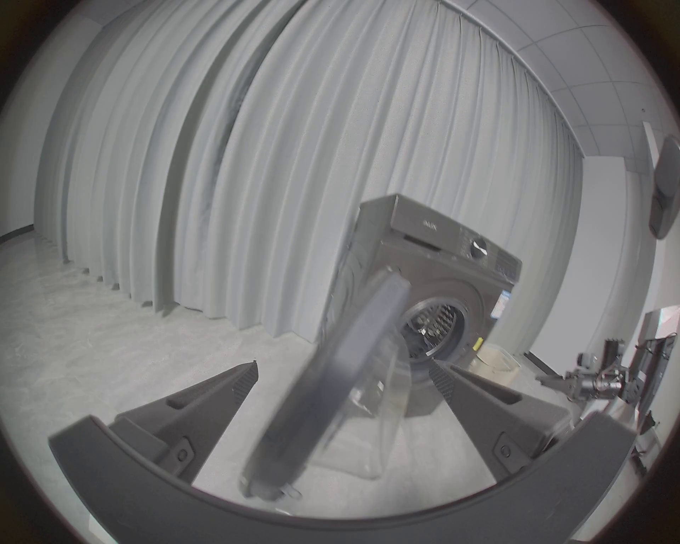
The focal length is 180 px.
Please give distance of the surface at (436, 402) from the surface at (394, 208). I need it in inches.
34.2 inches
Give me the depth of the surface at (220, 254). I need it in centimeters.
84.3 centimeters
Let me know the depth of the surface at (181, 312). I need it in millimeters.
887 millimeters
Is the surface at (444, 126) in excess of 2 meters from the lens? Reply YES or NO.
NO
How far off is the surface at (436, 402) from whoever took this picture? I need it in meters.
0.678 meters
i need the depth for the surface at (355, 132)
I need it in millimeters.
766 millimeters
